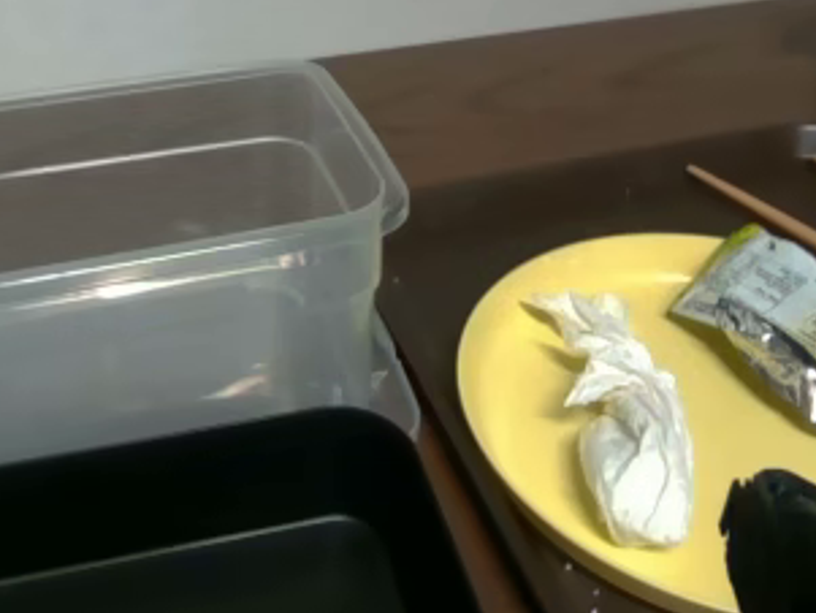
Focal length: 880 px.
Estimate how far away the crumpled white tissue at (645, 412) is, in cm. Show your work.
Real size: about 3.3 cm
Edge pixels: (585, 428), (680, 404)
Size in the image = sqrt((680 - 585)^2 + (428 - 404)^2) = 98 px
Distance = focal length * real size / size in the image = 880 * 3.3 / 98 = 29.6 cm
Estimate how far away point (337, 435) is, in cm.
27.2
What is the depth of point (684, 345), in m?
0.346
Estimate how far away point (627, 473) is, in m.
0.267
